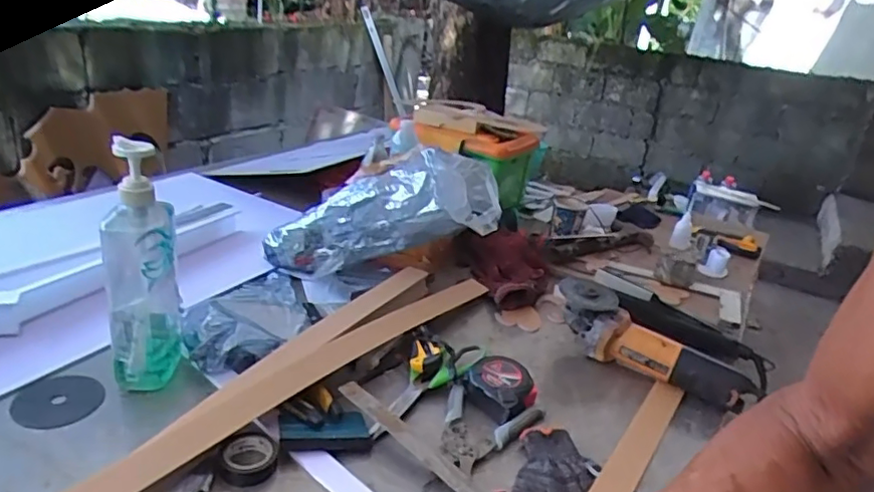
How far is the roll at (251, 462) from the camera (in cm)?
62.2
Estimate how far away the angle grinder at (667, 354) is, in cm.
85.7
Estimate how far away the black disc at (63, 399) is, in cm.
67.7
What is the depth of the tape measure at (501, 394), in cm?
76.7
